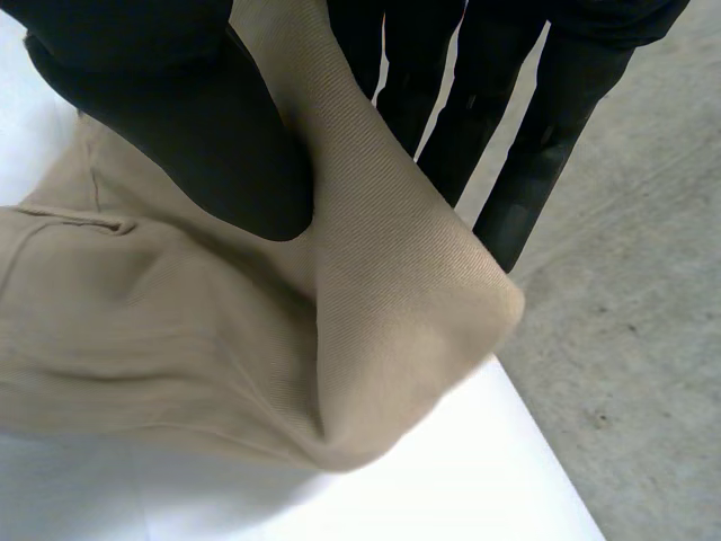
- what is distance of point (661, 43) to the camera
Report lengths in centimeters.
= 56.6
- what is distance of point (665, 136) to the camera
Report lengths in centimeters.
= 55.2
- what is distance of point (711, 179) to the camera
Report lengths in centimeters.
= 52.1
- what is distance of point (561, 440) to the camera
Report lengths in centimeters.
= 57.7
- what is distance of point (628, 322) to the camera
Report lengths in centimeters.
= 55.2
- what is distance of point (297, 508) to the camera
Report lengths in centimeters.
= 21.7
